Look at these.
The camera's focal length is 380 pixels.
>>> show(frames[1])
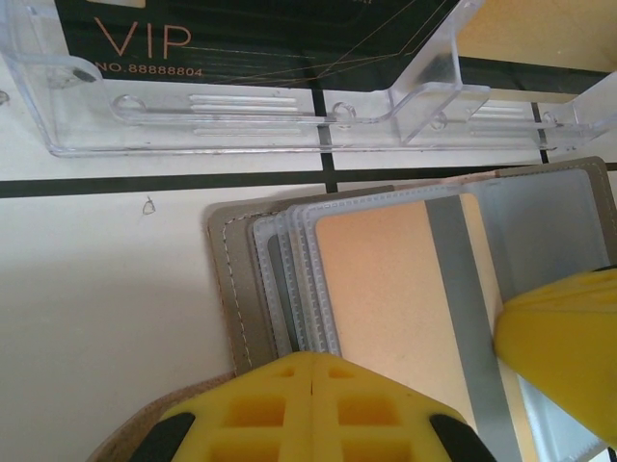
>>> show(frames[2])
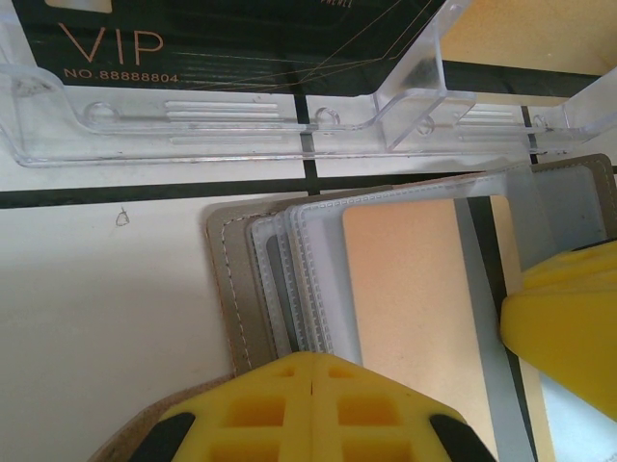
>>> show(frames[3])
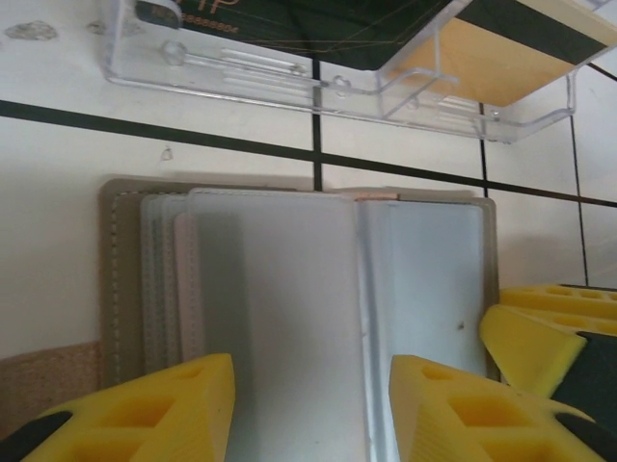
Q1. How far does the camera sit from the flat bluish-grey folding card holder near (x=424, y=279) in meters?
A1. 0.147 m

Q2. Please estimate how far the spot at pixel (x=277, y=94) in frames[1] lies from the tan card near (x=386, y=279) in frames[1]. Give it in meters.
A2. 0.062 m

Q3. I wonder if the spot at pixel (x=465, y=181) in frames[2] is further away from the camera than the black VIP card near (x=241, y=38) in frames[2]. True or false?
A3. true

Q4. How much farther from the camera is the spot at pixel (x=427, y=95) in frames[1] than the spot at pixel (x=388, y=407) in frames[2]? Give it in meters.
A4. 0.034 m

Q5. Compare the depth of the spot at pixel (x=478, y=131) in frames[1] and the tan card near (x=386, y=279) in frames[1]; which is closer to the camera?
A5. the tan card near (x=386, y=279) in frames[1]

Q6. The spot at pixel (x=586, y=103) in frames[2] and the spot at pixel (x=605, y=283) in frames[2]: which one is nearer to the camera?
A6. the spot at pixel (x=605, y=283) in frames[2]

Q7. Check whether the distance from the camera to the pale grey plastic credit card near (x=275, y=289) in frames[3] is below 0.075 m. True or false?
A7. false

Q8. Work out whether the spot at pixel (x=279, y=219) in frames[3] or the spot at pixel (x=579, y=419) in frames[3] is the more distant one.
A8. the spot at pixel (x=279, y=219) in frames[3]

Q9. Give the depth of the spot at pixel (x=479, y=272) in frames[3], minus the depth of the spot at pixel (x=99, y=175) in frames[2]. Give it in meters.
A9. 0.077 m

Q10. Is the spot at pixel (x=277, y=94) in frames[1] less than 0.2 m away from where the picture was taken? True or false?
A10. true

